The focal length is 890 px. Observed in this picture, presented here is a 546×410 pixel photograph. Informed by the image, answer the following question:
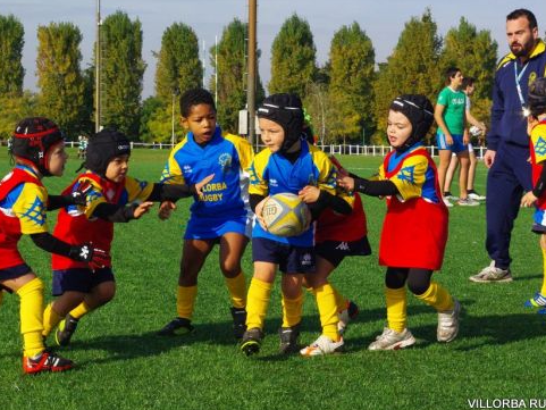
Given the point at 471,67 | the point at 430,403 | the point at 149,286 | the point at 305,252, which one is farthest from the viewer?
the point at 471,67

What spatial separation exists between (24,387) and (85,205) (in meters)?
1.25

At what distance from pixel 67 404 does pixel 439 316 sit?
2.72m

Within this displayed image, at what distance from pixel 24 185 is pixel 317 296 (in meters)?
2.03

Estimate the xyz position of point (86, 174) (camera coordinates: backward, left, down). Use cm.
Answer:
(-588, 123, -20)

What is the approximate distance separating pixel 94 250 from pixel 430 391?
2.19 meters

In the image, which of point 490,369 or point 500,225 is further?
point 500,225

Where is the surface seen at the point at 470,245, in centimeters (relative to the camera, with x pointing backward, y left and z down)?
(-1134, -249, 51)

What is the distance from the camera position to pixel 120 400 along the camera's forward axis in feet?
15.6

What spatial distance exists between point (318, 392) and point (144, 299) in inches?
123

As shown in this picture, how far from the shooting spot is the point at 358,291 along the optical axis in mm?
8159

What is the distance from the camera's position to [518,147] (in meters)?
8.14

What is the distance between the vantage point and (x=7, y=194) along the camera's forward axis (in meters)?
5.31

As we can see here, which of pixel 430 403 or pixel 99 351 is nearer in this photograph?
pixel 430 403

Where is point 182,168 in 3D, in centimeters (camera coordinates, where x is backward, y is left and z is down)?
(-654, 67, -27)

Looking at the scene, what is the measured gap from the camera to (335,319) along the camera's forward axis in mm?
5897

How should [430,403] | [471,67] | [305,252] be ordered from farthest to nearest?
[471,67] > [305,252] > [430,403]

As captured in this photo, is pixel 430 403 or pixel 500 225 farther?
pixel 500 225

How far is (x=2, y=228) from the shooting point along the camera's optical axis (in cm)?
539

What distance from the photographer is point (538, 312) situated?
7.25 metres

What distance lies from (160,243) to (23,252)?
5.88ft

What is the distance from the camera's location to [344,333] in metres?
6.51

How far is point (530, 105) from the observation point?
23.7 ft
